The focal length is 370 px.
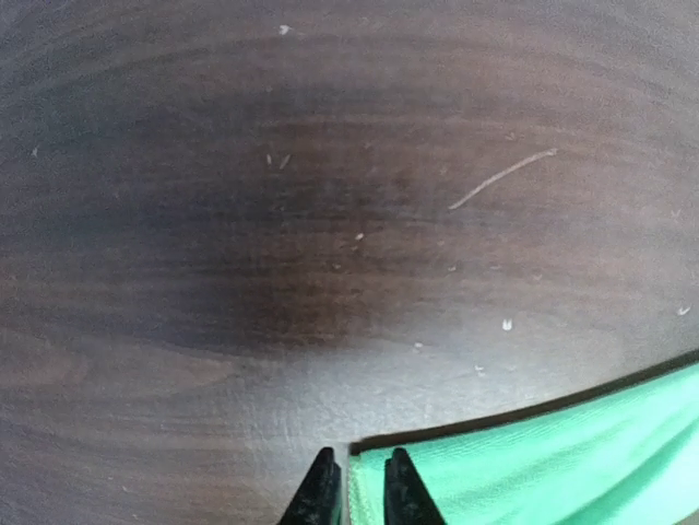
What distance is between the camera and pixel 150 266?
0.133 meters

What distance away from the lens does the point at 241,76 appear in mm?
127

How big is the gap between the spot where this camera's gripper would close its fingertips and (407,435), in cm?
6.1

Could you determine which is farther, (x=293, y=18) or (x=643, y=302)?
(x=643, y=302)

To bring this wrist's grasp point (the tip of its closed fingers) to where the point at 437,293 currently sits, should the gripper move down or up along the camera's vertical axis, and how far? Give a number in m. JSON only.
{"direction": "up", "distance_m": 0.045}

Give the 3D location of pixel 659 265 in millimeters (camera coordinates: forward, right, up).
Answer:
(147, 156, 4)

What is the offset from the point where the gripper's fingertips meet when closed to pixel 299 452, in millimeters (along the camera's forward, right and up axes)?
(53, -27, -25)

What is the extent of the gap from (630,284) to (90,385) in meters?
0.266

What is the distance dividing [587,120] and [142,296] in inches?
8.29

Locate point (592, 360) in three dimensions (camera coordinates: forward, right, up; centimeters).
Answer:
(15.0, 11.3, -4.2)

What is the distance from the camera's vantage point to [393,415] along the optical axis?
14.6 centimetres

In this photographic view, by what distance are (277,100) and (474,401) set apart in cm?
14.9

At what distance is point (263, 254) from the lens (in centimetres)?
13.6

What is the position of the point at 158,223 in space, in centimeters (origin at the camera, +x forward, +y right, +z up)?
(13.2, -8.0, 2.0)

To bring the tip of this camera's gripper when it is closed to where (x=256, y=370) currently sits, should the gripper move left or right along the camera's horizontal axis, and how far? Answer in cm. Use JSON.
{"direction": "left", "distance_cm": 4.2}

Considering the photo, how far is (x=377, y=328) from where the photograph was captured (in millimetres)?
142

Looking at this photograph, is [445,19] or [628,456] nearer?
[445,19]

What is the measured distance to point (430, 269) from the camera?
140 mm

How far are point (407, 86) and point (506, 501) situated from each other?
19.6cm

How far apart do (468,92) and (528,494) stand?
191 mm

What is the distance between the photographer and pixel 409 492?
0.224 ft

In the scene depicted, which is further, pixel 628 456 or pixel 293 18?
pixel 628 456

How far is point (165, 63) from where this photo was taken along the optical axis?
124 mm

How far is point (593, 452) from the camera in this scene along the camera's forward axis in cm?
15.2

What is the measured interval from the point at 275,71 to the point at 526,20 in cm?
11.6
